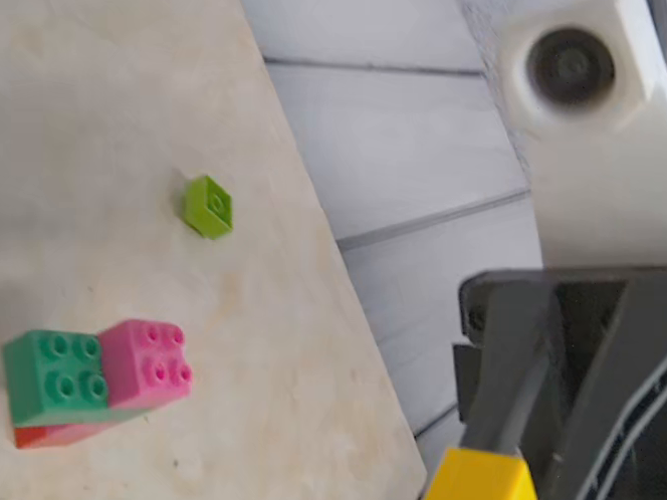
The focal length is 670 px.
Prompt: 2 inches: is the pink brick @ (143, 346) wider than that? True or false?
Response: False

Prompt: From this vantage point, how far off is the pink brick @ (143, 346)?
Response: 11.3 inches

